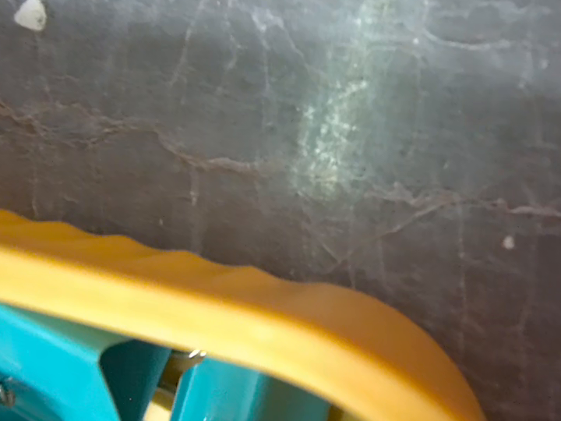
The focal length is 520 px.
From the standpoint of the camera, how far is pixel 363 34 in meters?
0.120

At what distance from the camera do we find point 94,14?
0.141 m

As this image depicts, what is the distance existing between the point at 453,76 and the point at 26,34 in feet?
0.362

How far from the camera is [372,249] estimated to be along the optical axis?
12.2 cm

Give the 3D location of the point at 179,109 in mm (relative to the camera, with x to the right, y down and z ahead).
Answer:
(-24, -23, 135)

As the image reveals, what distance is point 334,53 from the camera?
12.2 cm

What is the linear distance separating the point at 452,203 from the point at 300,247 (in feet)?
0.123

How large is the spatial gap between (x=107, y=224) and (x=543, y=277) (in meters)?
0.108

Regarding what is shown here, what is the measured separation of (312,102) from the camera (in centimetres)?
12.4

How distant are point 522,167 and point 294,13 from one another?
0.204 feet

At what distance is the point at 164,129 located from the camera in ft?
0.449

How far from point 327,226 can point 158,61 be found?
5.7 cm

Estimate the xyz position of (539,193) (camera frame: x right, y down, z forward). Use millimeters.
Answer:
(58, -4, 109)

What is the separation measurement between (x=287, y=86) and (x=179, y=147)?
0.031m

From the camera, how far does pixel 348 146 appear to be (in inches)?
4.82

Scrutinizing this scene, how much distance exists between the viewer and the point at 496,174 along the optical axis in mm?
112

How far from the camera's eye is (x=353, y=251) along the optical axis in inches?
4.86

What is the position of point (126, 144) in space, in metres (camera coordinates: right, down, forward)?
(-0.038, -0.016, 0.140)
